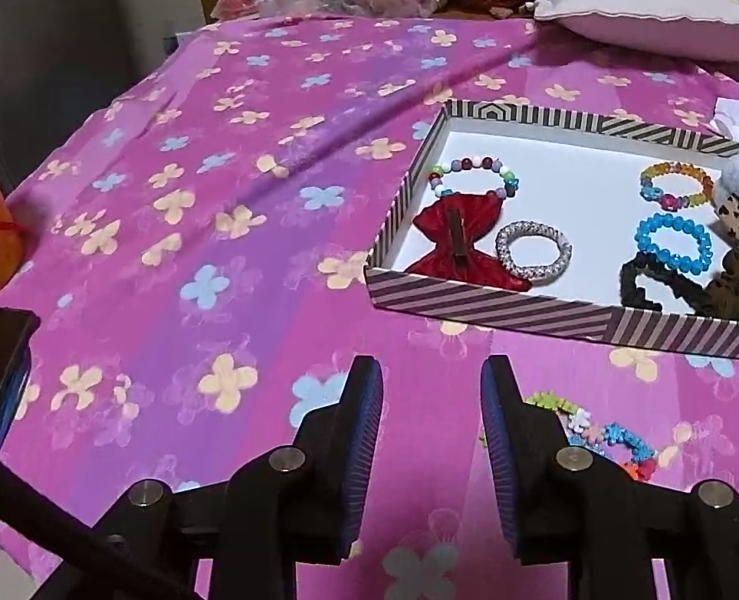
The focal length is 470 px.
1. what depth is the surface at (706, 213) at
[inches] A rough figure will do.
12
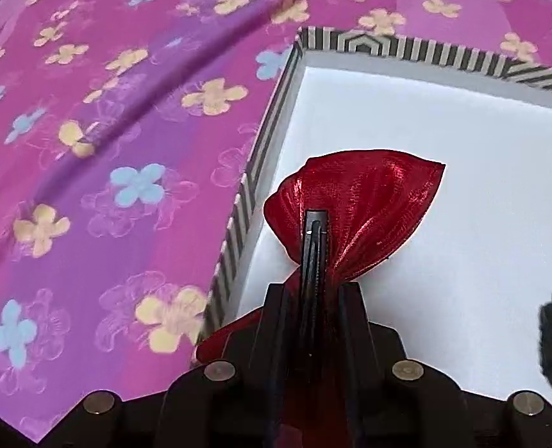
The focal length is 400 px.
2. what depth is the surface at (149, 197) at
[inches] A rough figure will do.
9
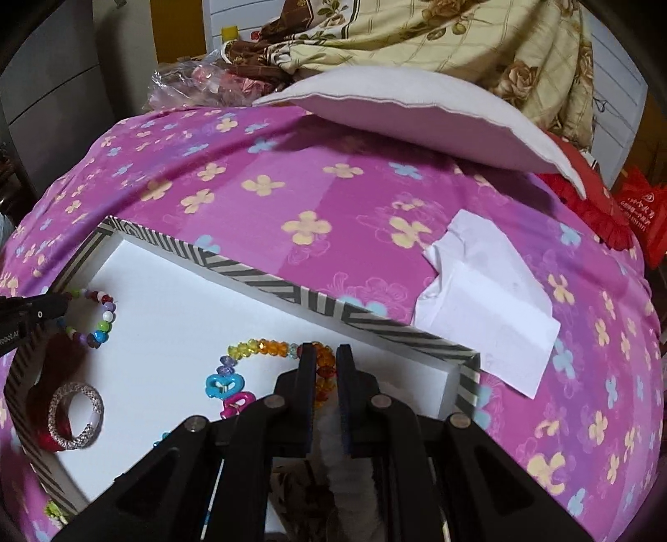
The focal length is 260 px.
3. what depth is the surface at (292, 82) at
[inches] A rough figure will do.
22
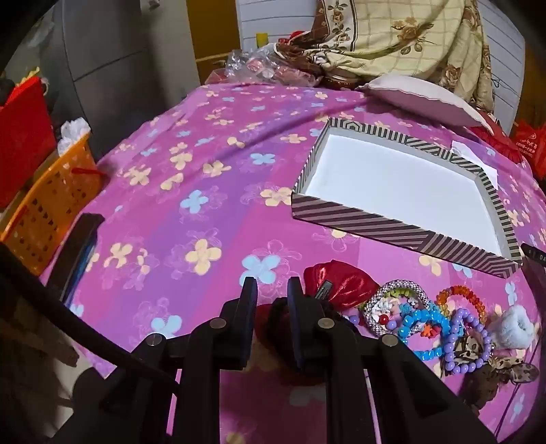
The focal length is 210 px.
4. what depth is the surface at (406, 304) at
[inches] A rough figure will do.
6
